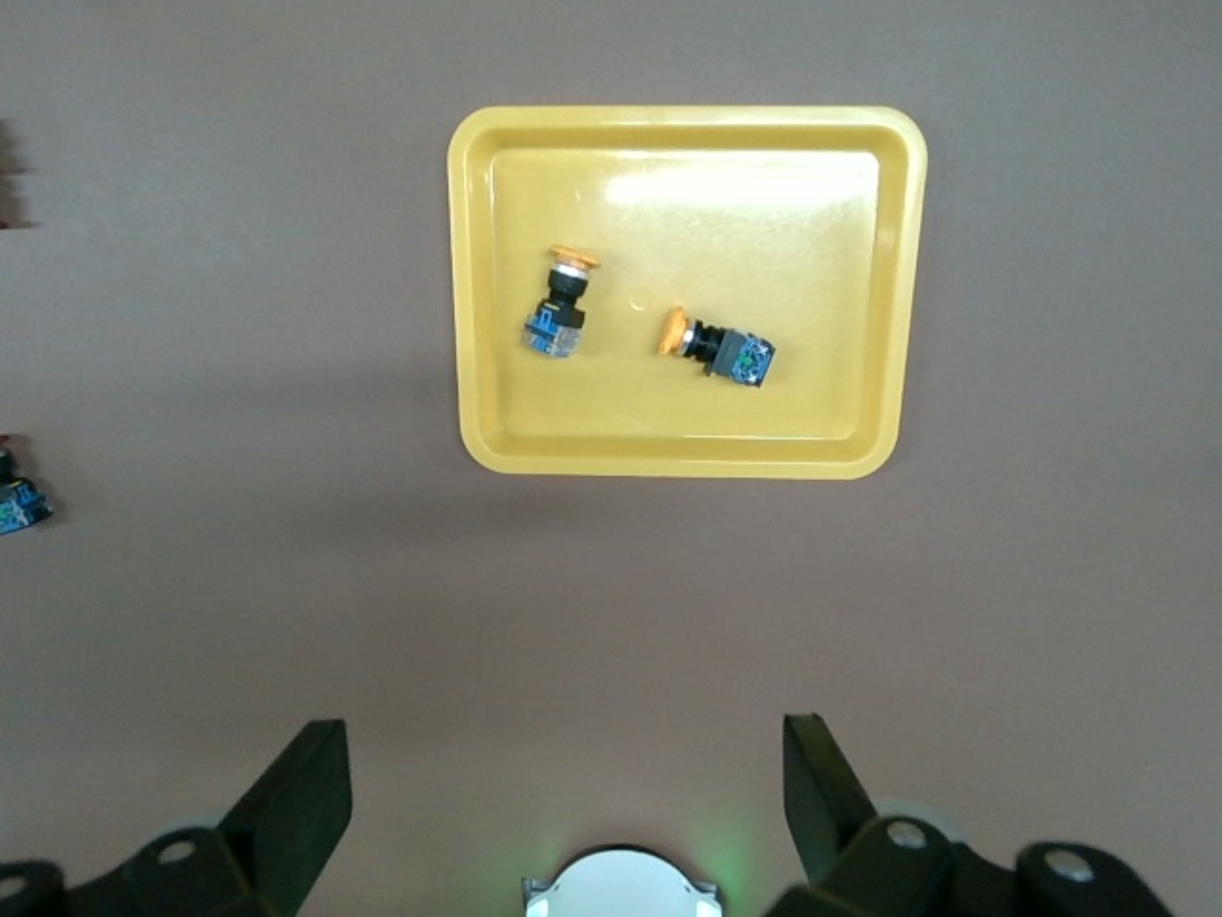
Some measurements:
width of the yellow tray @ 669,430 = 32.9 centimeters
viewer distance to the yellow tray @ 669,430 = 58.7 centimeters
